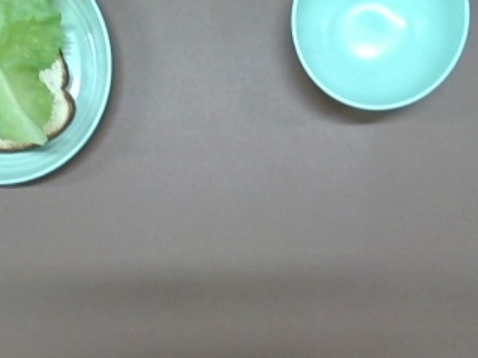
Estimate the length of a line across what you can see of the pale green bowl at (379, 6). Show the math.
Real size ≈ 13.4 cm
Opposite edges: (292, 17), (469, 17)
Apparent size = 469 - 292 = 177 px
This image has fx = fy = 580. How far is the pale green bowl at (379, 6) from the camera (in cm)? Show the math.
Distance = focal length * real size / apparent size = 580 * 13.4 / 177 = 43.9 cm
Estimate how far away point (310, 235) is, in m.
0.52
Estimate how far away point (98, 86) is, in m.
0.49
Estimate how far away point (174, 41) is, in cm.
49.3
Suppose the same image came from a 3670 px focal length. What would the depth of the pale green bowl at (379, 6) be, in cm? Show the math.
Distance = focal length * real size / apparent size = 3670 * 13.4 / 177 = 277.8 cm
